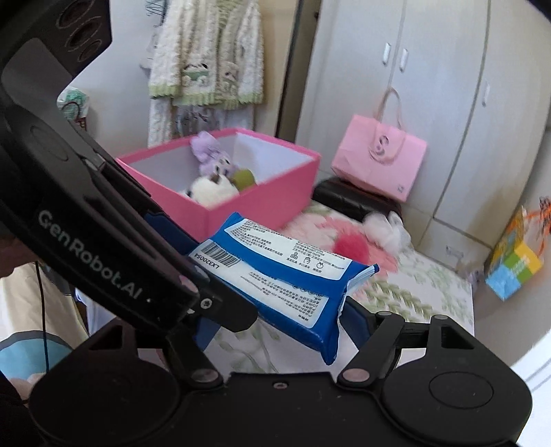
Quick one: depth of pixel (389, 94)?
roughly 821 mm
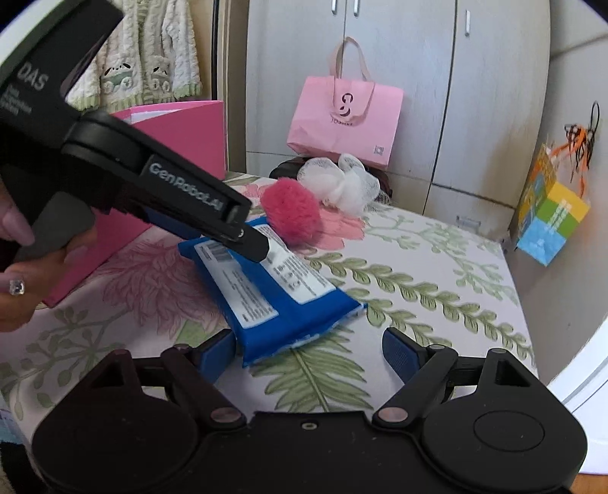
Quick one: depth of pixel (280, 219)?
roughly 230 mm
